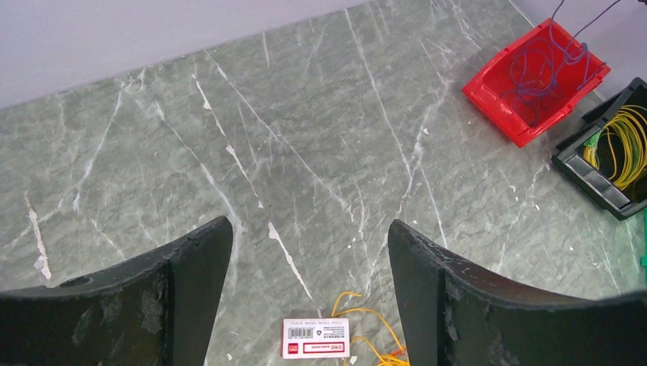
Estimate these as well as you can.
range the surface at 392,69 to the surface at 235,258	0.365 m
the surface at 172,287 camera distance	0.090 m
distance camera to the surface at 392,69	0.514 m
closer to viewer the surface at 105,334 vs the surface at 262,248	the surface at 105,334
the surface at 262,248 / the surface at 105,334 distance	0.321 m
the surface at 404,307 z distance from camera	0.117 m
